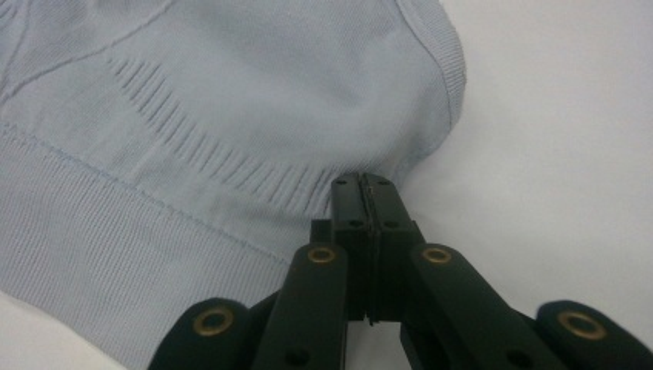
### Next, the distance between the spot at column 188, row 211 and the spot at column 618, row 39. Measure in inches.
Looks like 9.8 inches.

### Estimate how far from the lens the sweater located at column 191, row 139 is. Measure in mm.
It's roughly 129 millimeters from the lens.

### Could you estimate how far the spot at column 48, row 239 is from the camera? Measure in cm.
11.4 centimeters, roughly.

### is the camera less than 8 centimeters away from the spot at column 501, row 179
No.

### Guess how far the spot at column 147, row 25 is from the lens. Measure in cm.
The spot at column 147, row 25 sits about 15.9 centimeters away.

